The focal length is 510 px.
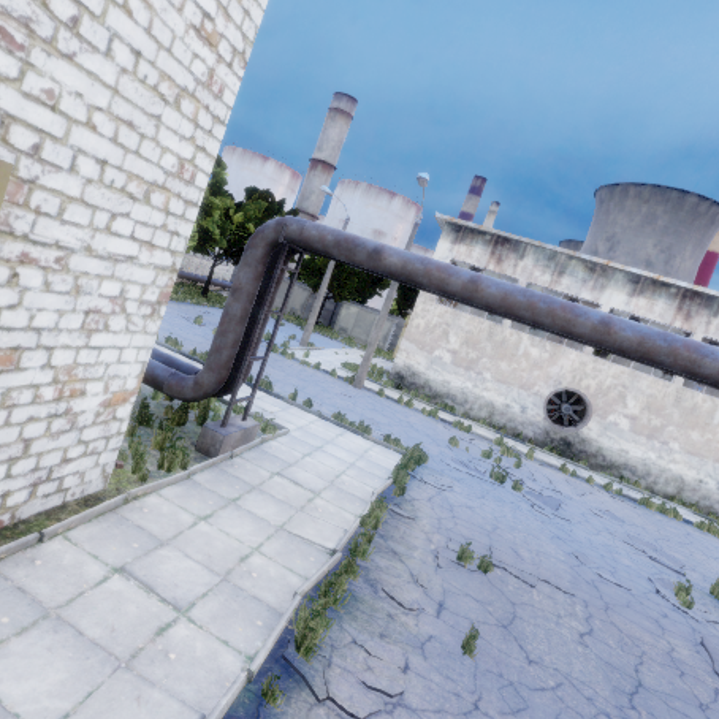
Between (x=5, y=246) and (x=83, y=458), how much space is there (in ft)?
11.7

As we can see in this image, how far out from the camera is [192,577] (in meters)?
6.73

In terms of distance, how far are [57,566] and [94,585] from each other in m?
0.52

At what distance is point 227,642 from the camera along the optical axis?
5.96 meters

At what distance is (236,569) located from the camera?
7.34 meters

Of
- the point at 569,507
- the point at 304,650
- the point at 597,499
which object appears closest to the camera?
the point at 304,650

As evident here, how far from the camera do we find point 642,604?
12213mm

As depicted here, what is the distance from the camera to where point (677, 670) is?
9822mm

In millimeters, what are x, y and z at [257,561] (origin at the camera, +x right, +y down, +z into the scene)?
(-1574, 3002, 7736)

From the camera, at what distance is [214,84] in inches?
262

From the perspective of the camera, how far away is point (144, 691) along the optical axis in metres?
4.87

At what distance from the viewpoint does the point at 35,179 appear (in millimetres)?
4697

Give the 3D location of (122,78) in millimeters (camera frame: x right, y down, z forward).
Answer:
(-2651, -3143, 5196)

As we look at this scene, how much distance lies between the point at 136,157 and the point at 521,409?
82.7 ft

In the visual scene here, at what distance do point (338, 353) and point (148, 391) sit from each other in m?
22.9

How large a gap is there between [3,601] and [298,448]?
8.44 m

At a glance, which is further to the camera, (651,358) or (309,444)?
(309,444)

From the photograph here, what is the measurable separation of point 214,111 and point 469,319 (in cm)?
2295

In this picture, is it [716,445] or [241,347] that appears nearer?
[241,347]

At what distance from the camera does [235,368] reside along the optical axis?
11.6m

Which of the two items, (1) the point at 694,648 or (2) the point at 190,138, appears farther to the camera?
(1) the point at 694,648

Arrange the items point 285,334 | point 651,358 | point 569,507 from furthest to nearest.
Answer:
point 285,334 > point 569,507 > point 651,358

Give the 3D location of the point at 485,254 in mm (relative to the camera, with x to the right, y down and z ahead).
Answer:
(6694, -5820, 28030)
